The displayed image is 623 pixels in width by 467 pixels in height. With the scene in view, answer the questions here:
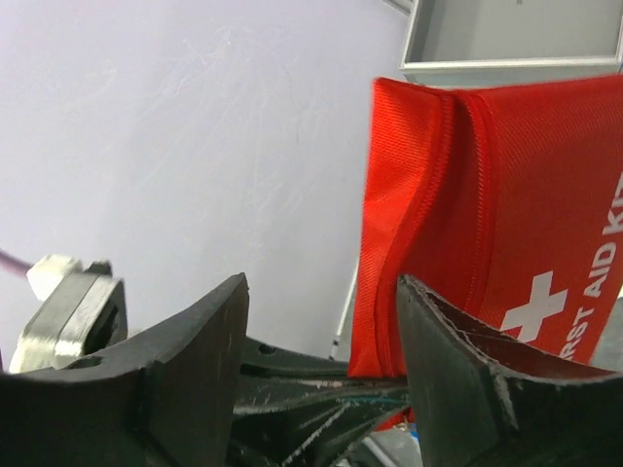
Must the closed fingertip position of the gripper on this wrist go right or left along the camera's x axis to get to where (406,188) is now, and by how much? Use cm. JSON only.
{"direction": "right", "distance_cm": 3.1}

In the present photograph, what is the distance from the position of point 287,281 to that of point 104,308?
59.5 cm

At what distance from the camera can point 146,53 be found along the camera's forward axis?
63.1 cm

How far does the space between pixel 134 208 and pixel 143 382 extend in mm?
637

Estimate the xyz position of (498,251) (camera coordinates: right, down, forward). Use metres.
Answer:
(0.073, 0.007, 0.161)

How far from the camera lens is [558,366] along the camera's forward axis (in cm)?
6.9

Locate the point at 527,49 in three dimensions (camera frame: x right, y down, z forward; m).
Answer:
(0.171, -0.146, 0.326)

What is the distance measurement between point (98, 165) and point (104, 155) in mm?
18

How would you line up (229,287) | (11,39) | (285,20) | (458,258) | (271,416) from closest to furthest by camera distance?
(229,287) < (458,258) < (271,416) < (11,39) < (285,20)

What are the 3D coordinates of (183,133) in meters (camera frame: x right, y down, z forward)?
(-0.200, -0.156, 0.666)

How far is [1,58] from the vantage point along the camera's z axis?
565 millimetres

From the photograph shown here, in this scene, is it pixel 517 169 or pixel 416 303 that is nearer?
pixel 416 303

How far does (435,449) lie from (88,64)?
677mm

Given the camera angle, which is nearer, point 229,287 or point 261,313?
point 229,287

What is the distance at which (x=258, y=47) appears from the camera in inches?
27.37

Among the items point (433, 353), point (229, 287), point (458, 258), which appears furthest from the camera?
point (458, 258)

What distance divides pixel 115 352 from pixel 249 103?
0.666 meters

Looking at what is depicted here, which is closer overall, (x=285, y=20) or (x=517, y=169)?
(x=517, y=169)

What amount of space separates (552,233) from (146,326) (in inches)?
25.32

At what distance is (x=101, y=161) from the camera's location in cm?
62.5

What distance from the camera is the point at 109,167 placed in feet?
2.067

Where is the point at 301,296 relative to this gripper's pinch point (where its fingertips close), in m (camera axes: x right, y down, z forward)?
(-0.022, 0.099, 0.632)

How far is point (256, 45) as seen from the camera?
0.694 metres

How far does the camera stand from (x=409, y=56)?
1.137 ft

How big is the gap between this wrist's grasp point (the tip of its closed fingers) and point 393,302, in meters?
0.040

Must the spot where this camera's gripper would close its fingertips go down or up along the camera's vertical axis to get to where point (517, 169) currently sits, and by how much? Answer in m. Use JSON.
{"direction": "up", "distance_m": 0.040}

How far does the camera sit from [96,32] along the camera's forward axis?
603 mm
